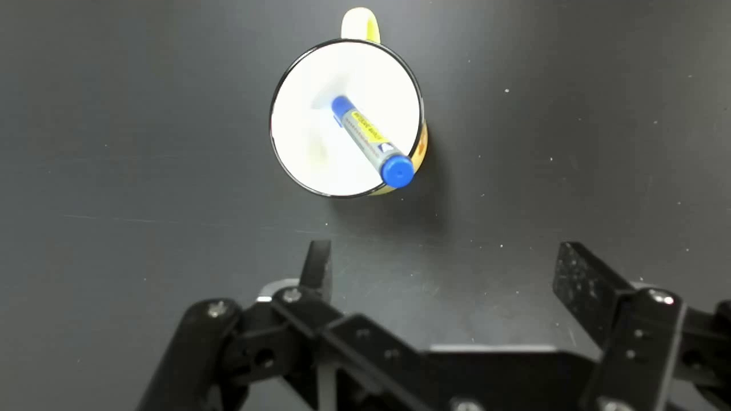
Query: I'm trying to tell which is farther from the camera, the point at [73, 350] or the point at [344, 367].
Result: Seen from the camera, of the point at [73, 350] and the point at [344, 367] the further one is the point at [73, 350].
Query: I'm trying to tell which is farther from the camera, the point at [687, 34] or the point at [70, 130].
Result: Seen from the camera, of the point at [687, 34] and the point at [70, 130] the further one is the point at [70, 130].
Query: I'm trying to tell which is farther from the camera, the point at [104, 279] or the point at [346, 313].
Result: Seen from the camera, of the point at [104, 279] and the point at [346, 313] the further one is the point at [104, 279].
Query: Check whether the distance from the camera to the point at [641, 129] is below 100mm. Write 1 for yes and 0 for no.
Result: 0
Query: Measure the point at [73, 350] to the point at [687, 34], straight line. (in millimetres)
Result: The direct distance between the point at [73, 350] and the point at [687, 34] works out to 567mm.
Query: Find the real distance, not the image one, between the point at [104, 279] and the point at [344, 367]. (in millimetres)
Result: A string stretched from the point at [104, 279] to the point at [344, 367] would measure 385mm.
